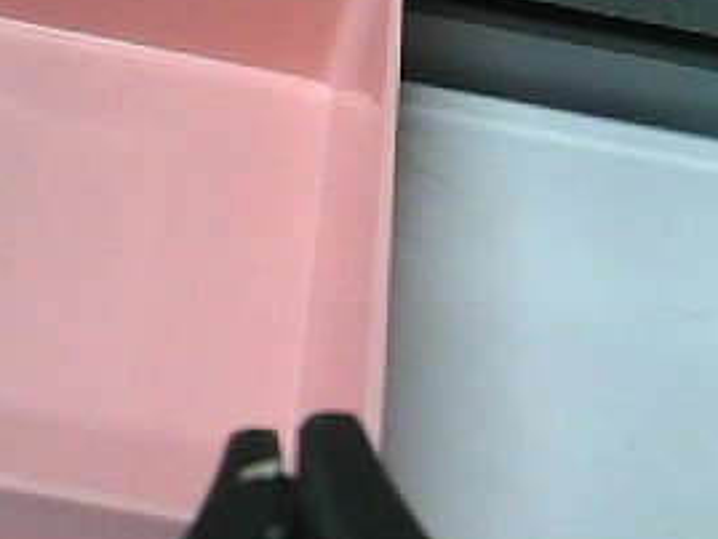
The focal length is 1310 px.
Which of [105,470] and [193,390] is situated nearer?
[105,470]

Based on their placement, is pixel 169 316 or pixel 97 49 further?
pixel 97 49

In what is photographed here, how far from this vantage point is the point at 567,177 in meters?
0.566

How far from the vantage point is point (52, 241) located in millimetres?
464

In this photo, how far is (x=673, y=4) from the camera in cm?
55.7

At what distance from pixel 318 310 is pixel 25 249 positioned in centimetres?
10.7

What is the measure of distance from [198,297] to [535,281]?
0.134m

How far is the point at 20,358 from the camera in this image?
1.387 ft

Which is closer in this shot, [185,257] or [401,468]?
[401,468]

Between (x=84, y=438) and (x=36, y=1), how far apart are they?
226 mm

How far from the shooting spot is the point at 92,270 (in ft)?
1.501

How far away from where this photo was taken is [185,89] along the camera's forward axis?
0.547m

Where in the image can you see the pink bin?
(348, 89)

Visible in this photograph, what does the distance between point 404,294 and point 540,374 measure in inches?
2.24

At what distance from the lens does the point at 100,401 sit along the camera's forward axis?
16.44 inches

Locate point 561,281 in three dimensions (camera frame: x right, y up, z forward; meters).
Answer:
(0.078, -0.004, 0.516)

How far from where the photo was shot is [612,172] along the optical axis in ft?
1.892

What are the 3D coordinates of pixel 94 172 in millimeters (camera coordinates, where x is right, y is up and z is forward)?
(-101, 37, 496)
